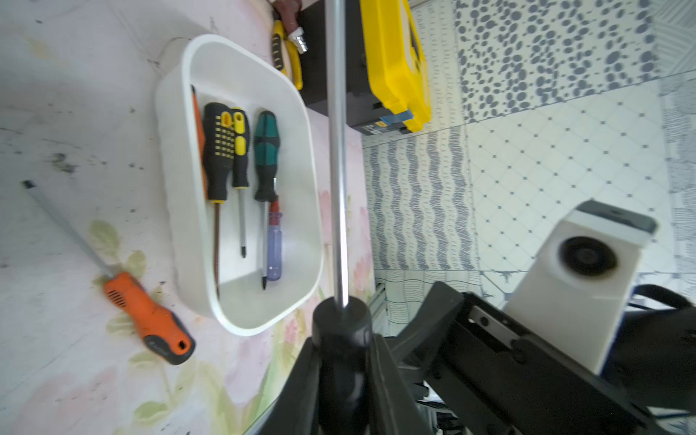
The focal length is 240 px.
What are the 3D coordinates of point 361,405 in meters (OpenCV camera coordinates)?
(0.005, 0.048, 0.065)

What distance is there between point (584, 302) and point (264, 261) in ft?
0.951

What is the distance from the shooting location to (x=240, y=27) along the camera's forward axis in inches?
12.49

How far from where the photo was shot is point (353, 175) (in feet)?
2.006

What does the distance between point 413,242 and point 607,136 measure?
46.2 centimetres

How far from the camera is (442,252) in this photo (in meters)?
0.673

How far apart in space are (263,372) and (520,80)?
0.750 metres

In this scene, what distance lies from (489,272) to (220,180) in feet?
2.134

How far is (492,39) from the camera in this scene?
0.595m

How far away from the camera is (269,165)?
302 mm

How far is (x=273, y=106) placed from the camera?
0.314 m

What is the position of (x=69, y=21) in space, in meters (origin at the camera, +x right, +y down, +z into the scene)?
(-0.195, -0.127, 0.173)

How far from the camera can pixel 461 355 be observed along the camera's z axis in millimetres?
169

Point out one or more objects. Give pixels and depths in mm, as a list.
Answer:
- storage box (180,211): 199 mm
- orange-handled screwdriver (147,319): 185 mm

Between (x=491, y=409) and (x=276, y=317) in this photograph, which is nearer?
(x=491, y=409)

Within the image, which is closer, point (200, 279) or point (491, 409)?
point (491, 409)

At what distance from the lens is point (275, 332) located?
327mm

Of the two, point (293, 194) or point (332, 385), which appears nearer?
point (332, 385)
